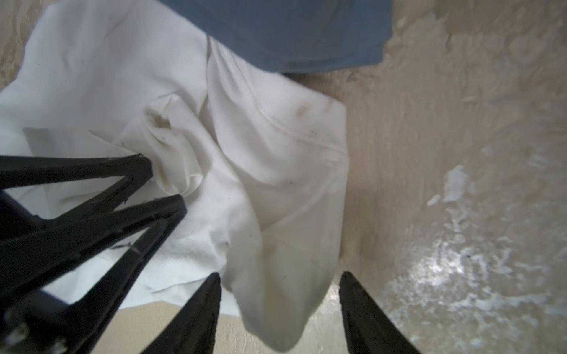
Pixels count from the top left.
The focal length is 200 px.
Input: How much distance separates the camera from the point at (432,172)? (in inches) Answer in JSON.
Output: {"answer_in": 3.8}
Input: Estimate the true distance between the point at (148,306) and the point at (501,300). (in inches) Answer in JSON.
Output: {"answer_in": 9.2}
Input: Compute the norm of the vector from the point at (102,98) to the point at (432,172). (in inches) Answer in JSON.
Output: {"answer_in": 9.3}
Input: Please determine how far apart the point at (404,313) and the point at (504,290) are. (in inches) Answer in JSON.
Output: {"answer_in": 1.7}
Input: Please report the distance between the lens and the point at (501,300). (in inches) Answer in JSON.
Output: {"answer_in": 3.5}
